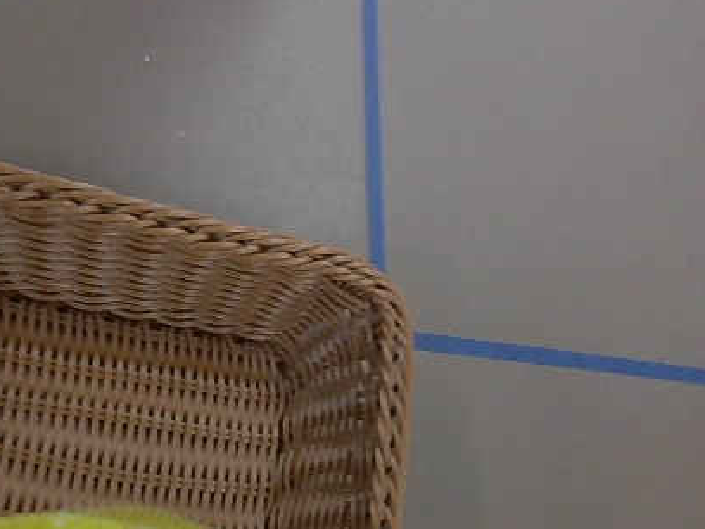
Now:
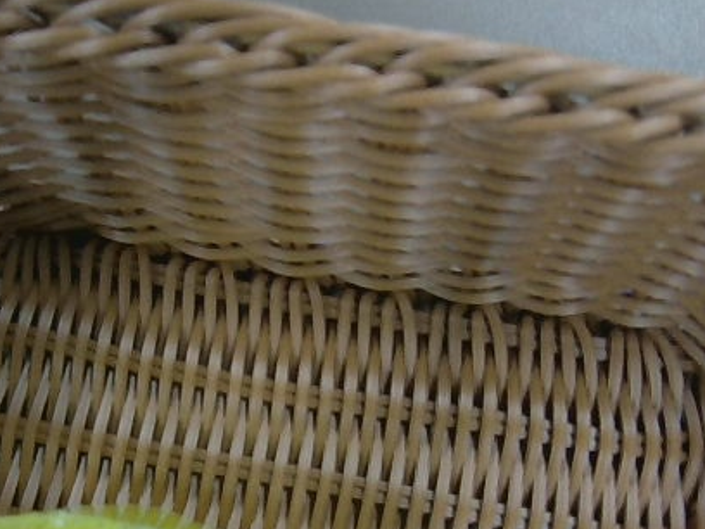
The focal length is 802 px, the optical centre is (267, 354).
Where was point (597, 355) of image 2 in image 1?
[237, 353]
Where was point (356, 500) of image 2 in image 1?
[120, 426]
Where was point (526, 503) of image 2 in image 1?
[205, 426]
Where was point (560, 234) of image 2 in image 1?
[218, 293]
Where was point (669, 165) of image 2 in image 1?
[259, 265]
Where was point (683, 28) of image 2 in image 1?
[278, 198]
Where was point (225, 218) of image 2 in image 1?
[52, 278]
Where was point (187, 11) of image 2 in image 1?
[53, 184]
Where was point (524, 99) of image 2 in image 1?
[199, 234]
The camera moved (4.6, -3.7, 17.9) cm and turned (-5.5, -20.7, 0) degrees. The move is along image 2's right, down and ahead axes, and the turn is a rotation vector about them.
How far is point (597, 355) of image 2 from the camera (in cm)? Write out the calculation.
Same point in image 1: (237, 353)
Lens distortion: small
Without the rotation = (237, 353) rotated by (5.5, 20.7, 0) degrees = (537, 273)
Disparity in y = 273 - 355 = -82 px
Pixels from centre = 273 - 354 = -81 px
Depth = (focal length * move down - pixels from centre * move ahead) / disparity = (802 * (-3.7) - (-81) * 17.9) / (-82) = (-2967.4 - (-1449.9)) / (-82) = -1517.5 / (-82) = 18.5 cm
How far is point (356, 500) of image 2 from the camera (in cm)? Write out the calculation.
Same point in image 1: (120, 426)
Lens distortion: small
Without the rotation = (120, 426) rotated by (5.5, 20.7, 0) degrees = (413, 348)
Disparity in y = 348 - 500 = -152 px
Pixels from centre = 348 - 354 = -6 px
Depth = (focal length * move down - pixels from centre * move ahead) / disparity = (802 * (-3.7) - (-6) * 17.9) / (-152) = (-2967.4 - (-107.4)) / (-152) = -2860 / (-152) = 18.8 cm
